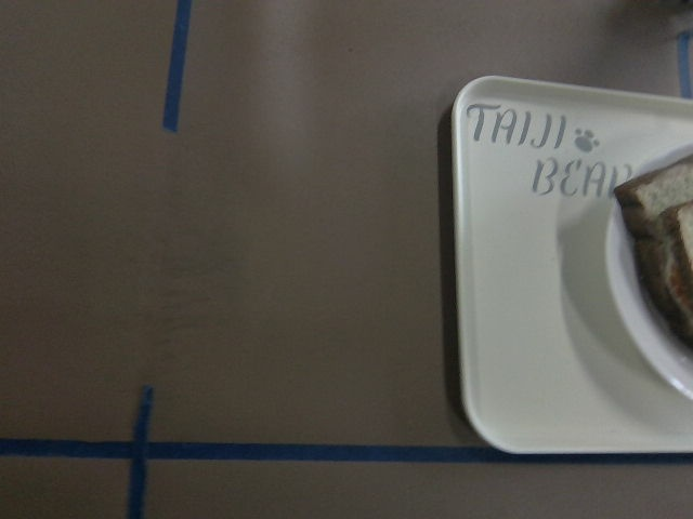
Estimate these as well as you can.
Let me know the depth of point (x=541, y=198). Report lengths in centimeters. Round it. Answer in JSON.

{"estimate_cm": 37}

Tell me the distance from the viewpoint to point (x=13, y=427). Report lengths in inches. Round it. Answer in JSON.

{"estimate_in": 11}

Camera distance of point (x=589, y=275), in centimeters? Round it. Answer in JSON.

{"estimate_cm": 36}

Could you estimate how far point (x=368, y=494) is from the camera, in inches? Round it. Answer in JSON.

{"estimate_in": 12}

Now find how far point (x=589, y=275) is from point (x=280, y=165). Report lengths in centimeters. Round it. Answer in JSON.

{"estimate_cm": 23}

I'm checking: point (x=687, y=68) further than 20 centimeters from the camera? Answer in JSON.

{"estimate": true}

